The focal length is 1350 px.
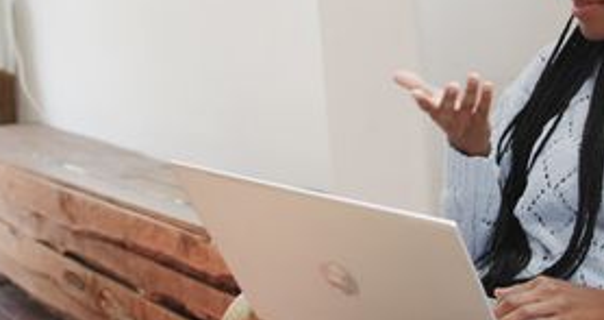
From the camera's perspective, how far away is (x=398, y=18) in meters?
2.53

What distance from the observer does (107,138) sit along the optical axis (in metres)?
4.81

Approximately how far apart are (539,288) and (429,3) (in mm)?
1025

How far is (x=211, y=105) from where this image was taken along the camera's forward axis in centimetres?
389

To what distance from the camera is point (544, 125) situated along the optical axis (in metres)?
1.84

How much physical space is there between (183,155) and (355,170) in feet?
4.89

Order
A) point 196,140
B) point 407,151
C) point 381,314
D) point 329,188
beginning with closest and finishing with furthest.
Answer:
point 381,314, point 407,151, point 329,188, point 196,140

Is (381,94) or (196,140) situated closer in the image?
(381,94)

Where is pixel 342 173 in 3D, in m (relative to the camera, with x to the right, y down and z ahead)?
(0.08, 0.03, 2.77)

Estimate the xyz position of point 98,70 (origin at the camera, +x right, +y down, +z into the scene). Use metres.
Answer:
(-0.72, -0.32, 4.83)

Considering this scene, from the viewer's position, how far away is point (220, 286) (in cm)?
285

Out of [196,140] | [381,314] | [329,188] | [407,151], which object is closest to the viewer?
[381,314]

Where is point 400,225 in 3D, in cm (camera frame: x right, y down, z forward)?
(10, 7, 134)

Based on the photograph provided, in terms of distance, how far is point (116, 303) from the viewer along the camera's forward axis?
137 inches

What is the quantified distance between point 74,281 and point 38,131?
60.3 inches

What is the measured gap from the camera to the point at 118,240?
132 inches

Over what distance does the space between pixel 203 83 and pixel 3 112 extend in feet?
7.12

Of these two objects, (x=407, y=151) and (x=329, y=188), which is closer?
(x=407, y=151)

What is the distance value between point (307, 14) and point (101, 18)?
161 cm

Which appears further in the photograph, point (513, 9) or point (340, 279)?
point (513, 9)

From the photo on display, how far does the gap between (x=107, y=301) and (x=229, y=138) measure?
0.59 metres

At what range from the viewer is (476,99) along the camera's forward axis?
5.46ft

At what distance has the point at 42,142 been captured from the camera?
15.8 ft
